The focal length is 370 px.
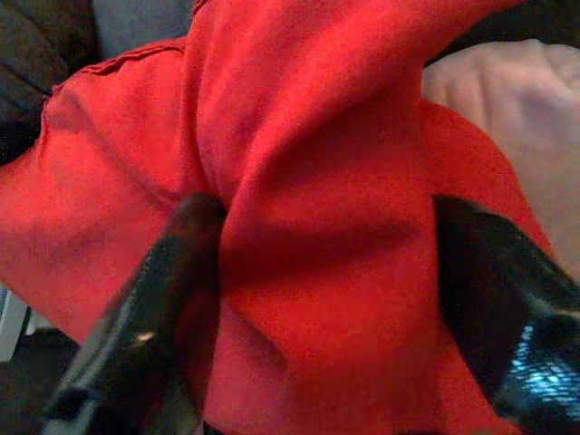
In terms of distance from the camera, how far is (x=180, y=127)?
9.8 cm

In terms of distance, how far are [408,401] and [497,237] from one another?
41 mm

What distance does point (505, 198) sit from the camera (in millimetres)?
102

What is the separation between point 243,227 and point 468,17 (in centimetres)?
5.5

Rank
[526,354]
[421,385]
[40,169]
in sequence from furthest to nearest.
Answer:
[40,169]
[421,385]
[526,354]

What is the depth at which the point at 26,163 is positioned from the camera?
15.0cm

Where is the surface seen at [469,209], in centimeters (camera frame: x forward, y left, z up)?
(7.4, -3.6, 0.1)

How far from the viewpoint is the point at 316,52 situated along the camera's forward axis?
0.217 ft

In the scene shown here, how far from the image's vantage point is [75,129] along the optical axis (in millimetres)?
123

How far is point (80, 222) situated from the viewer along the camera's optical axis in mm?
121

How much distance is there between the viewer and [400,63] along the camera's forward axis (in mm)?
62

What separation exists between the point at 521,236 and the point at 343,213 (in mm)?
34

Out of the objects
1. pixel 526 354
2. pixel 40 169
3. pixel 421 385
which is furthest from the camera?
pixel 40 169

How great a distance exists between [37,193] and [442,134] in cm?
14.1

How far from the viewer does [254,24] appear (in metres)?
0.072

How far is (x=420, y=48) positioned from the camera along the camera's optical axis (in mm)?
61

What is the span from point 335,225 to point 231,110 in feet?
0.106

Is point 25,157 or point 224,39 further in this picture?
point 25,157

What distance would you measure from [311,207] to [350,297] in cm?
2.1

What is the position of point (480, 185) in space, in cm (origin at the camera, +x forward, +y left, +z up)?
(10.2, -5.3, 0.8)

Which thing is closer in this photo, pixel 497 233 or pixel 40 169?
pixel 497 233

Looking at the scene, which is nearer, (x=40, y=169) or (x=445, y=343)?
(x=445, y=343)

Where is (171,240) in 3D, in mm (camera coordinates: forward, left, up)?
(70, 23, -5)
